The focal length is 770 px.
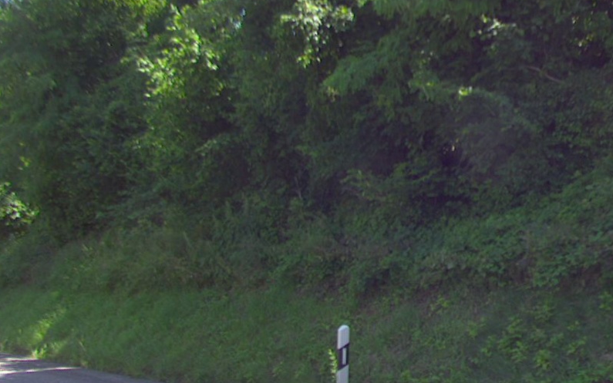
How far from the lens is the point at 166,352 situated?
44.0 ft

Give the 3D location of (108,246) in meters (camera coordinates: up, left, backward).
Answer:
(-1.44, 5.06, -21.00)

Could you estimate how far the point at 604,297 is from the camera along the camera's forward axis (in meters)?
7.86

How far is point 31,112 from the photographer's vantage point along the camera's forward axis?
25130 millimetres

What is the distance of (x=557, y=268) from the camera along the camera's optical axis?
27.3 ft

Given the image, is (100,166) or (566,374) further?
(100,166)

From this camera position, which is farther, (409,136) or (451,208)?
(409,136)

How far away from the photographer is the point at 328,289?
1240 cm

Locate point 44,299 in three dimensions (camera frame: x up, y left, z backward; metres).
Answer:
(-2.78, 6.72, -21.18)

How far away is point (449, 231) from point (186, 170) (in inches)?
349

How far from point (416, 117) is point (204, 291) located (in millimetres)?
5294

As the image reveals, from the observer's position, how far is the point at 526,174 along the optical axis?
10.6m

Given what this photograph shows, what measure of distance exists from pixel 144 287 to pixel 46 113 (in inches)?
352

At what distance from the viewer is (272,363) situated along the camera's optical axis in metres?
11.3

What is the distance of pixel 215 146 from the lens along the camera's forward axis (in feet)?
52.6

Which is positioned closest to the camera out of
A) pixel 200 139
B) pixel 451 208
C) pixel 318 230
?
pixel 451 208

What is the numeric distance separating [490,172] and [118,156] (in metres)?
13.4

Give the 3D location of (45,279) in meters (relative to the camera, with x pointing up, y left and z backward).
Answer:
(-2.44, 7.09, -22.53)

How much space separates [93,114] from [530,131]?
15.5m

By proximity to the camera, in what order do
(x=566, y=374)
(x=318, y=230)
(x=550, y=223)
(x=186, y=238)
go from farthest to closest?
1. (x=186, y=238)
2. (x=318, y=230)
3. (x=550, y=223)
4. (x=566, y=374)

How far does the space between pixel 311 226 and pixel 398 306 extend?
4312 millimetres

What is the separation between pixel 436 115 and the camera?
38.5ft

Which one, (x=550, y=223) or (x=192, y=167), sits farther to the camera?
(x=192, y=167)
